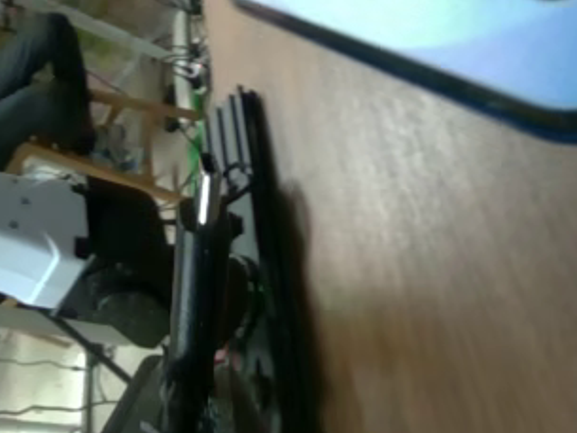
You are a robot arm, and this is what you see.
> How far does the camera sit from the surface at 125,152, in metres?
~2.062 m
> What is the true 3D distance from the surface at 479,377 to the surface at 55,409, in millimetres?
~2438 mm
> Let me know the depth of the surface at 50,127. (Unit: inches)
~67.9 in
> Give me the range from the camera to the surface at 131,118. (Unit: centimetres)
~214.4 cm
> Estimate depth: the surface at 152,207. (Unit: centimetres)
~39.7 cm
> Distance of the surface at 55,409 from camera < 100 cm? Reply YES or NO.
NO
